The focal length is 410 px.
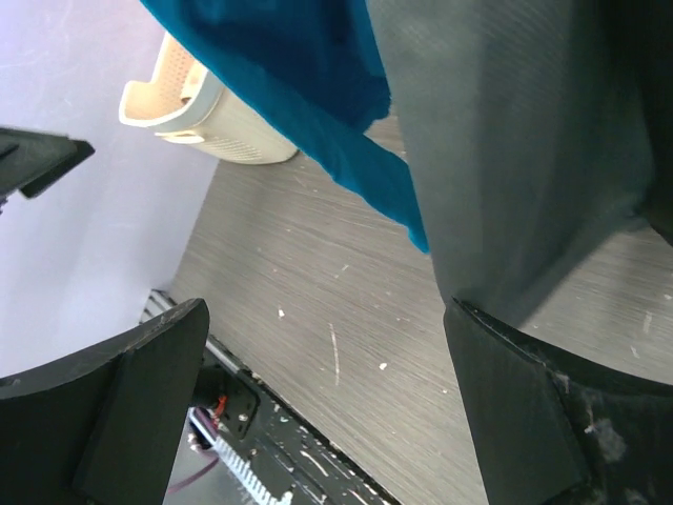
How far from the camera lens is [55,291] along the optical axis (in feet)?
2.443

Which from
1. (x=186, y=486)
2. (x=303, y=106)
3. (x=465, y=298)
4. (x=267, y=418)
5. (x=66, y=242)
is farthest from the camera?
(x=66, y=242)

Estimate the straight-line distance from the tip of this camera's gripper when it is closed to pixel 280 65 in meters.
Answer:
0.123

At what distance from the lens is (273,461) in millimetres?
554

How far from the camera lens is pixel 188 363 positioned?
131 millimetres

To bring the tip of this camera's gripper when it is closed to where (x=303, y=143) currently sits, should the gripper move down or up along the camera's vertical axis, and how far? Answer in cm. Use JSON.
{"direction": "up", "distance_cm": 6.6}

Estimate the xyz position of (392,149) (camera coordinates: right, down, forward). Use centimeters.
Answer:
(8.1, -14.0, 54.1)

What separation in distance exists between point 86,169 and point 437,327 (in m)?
0.647

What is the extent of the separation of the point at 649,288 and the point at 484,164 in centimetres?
32.3

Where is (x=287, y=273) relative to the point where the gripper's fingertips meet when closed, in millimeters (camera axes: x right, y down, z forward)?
(-62, 6, 470)

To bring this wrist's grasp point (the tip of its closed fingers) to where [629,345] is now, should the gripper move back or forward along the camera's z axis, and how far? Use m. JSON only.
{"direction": "forward", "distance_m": 0.190}

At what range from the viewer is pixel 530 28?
0.089m

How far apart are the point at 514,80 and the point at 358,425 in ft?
1.503

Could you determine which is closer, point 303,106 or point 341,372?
point 303,106

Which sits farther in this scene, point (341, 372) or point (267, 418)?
point (267, 418)

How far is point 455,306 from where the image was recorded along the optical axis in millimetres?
139

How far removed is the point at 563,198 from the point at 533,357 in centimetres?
7.4

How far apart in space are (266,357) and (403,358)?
230 millimetres

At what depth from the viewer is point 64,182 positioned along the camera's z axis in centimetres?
69.9

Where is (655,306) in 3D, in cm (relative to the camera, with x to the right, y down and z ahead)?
(26.5, 4.0, 33.3)

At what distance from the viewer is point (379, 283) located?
512 millimetres

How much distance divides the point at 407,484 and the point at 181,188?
2.235 feet

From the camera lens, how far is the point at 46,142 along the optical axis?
0.304m

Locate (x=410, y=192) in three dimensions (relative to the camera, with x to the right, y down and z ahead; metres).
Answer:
(0.044, -0.036, 0.227)

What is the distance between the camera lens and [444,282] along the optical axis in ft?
0.484

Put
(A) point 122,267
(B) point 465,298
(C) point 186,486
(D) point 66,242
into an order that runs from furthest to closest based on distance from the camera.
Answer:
(A) point 122,267 → (D) point 66,242 → (C) point 186,486 → (B) point 465,298

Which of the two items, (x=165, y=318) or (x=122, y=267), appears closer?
(x=165, y=318)
